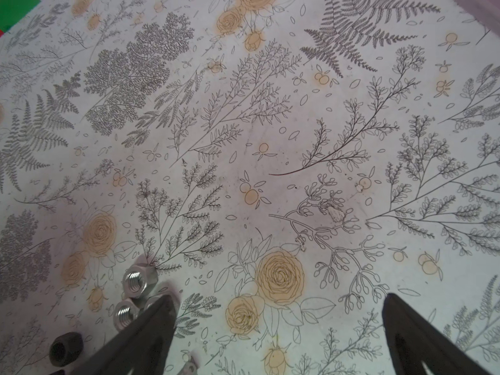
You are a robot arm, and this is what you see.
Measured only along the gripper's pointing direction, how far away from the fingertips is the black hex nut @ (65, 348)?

4.3 cm more.

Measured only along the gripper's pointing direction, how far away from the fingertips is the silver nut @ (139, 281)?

6.8 cm more.

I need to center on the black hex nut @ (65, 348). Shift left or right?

I'm going with left.

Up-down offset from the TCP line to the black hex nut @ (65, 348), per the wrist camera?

11.1 cm down in the tool frame.

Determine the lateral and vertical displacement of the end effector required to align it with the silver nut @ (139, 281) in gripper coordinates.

You'd move 12.2 cm left and 6.4 cm down.

